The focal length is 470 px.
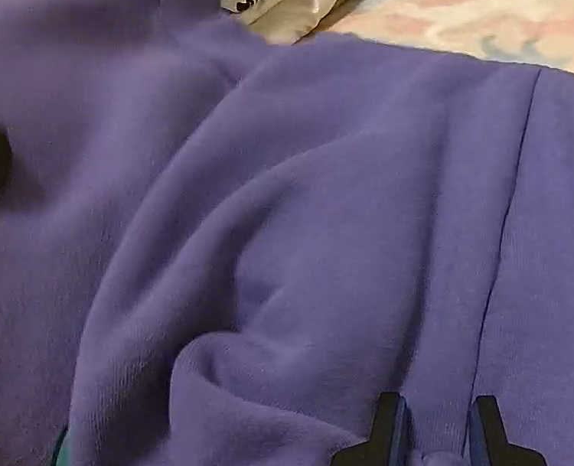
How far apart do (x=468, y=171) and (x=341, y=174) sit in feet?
0.15

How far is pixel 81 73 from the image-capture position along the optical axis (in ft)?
0.74

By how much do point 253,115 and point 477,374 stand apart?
0.14 metres

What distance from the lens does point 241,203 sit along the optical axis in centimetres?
16.9

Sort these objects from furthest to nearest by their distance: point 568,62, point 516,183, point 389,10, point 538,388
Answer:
point 389,10
point 568,62
point 516,183
point 538,388

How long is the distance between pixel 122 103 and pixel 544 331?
20.6 centimetres

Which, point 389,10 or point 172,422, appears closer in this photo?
point 172,422

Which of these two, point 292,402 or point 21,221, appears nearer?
point 292,402

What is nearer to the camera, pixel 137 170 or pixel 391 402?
pixel 391 402

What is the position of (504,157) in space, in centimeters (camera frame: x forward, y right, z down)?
(15.7, 7.7, -2.9)

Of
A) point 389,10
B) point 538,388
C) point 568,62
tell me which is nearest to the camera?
point 538,388

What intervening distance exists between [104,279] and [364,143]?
106 millimetres

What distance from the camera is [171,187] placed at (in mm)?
178

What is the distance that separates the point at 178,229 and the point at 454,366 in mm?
106

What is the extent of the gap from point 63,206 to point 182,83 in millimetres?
76

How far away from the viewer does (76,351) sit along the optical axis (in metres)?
0.16

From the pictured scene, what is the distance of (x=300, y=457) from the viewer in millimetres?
104

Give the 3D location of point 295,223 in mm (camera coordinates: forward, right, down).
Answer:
(161, 3, -3)

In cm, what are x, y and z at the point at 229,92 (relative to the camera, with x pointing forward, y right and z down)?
(21.4, -2.9, -6.5)

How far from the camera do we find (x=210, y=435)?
11.8cm

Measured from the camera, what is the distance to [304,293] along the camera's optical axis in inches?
5.55

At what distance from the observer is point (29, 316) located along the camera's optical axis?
161 millimetres

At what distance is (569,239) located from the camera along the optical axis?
5.11 inches
